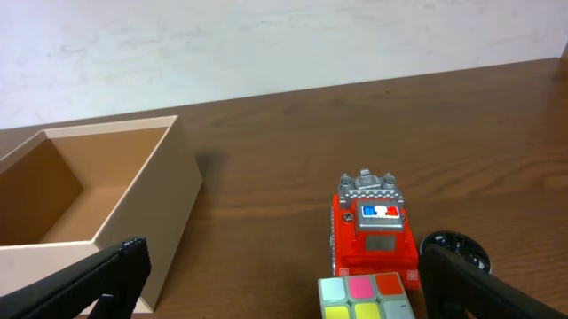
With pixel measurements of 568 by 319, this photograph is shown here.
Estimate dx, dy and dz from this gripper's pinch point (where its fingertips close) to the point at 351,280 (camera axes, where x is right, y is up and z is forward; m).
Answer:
(0.048, -0.049, 0.102)

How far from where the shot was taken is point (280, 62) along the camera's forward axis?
57.0cm

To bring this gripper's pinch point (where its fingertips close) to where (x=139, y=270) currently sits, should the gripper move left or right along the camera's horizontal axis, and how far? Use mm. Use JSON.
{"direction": "left", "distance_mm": 46}

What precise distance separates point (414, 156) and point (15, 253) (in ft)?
1.36

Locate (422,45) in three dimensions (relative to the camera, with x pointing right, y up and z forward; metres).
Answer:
(0.276, 0.220, 0.557)

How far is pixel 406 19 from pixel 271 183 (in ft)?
1.34

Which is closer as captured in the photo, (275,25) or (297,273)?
(297,273)

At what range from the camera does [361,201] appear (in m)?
0.22

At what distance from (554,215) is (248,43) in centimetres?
50.5

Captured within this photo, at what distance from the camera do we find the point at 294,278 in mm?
264

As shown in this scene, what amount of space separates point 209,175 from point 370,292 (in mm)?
281

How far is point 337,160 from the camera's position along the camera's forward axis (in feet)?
1.30

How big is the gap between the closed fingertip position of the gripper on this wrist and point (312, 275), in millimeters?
186

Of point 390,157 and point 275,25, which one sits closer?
point 390,157

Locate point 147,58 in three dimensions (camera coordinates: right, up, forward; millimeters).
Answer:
(-261, 196, 559)

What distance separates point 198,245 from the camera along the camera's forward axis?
310 millimetres

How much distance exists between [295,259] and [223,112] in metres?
0.36

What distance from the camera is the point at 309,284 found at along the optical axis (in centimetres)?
25.7

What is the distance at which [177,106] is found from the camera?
2.038 ft

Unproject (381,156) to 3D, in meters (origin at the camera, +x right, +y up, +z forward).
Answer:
(0.136, 0.002, 0.393)

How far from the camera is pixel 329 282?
0.20 metres

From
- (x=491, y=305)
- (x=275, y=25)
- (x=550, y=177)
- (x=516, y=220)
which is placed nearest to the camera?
(x=491, y=305)

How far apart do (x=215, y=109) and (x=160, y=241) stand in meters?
0.36

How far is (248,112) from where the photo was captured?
55.1cm

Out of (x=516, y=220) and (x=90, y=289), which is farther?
(x=516, y=220)

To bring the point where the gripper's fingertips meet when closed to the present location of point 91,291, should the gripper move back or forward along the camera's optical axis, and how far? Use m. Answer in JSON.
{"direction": "back", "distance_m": 0.025}

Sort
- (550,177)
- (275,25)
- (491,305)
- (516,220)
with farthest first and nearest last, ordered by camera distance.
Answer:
(275,25) → (550,177) → (516,220) → (491,305)
